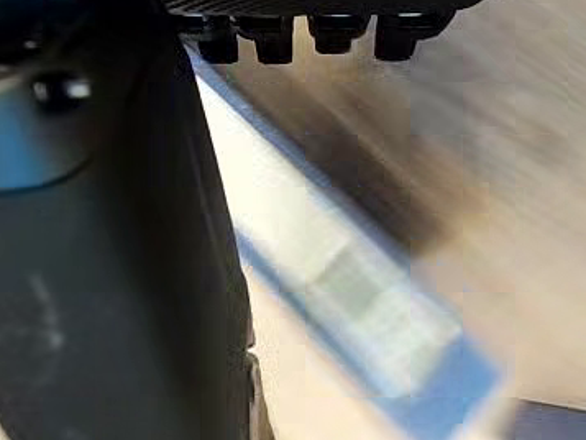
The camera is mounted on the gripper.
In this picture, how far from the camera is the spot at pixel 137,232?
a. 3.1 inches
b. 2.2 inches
b. 2.2 inches
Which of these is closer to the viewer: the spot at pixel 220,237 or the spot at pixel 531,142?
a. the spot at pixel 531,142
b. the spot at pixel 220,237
b. the spot at pixel 220,237
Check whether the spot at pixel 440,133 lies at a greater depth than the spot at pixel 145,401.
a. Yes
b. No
a. Yes
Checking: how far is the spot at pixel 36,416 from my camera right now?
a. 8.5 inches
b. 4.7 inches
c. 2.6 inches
c. 2.6 inches
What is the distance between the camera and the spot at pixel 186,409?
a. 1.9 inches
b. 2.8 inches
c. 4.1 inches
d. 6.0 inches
b. 2.8 inches
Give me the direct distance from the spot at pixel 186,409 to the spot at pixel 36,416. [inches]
0.7 inches.
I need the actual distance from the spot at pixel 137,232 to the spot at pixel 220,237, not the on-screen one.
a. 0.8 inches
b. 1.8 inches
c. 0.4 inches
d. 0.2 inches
a. 0.8 inches
